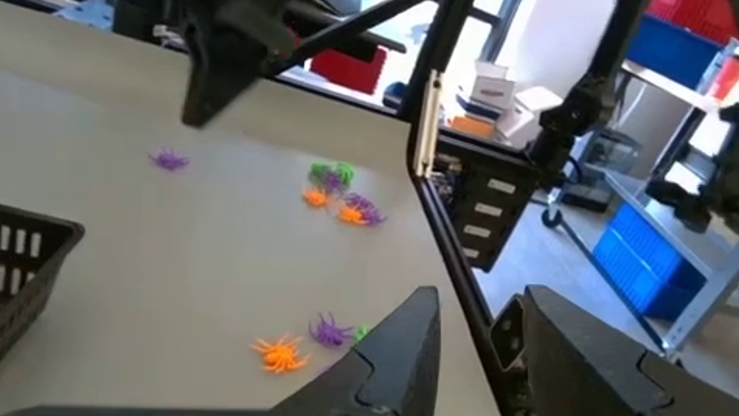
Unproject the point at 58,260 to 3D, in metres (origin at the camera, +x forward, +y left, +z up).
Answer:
(0.257, 0.149, -0.025)

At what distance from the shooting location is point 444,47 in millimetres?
663

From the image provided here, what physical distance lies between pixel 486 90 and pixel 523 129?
35.7 cm

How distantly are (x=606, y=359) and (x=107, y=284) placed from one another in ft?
1.056

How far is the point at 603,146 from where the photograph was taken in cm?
316.1

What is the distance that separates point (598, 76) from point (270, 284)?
59.5cm

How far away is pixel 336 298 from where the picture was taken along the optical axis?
1.245 feet

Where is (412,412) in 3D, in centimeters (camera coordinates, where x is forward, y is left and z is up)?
(6.7, -0.6, -2.8)

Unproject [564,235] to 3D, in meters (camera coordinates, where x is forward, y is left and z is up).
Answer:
(2.879, -1.158, -0.161)

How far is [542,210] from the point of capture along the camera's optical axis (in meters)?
3.036

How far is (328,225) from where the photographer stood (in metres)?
0.465

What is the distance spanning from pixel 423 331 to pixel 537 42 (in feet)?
11.084

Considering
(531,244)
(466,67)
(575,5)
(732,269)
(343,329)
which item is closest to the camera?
(343,329)

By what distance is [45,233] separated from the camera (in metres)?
0.275

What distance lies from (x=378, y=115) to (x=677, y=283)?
2.054 meters

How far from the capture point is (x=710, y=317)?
1.765 meters

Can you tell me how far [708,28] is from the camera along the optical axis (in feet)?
6.620

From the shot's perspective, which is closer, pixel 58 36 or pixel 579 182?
pixel 58 36

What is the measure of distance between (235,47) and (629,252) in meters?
2.544

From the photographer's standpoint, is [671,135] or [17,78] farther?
[671,135]

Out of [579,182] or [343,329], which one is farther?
[579,182]

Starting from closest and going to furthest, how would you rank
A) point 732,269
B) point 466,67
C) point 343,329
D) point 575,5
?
point 343,329, point 732,269, point 575,5, point 466,67

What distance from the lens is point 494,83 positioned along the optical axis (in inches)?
127.04
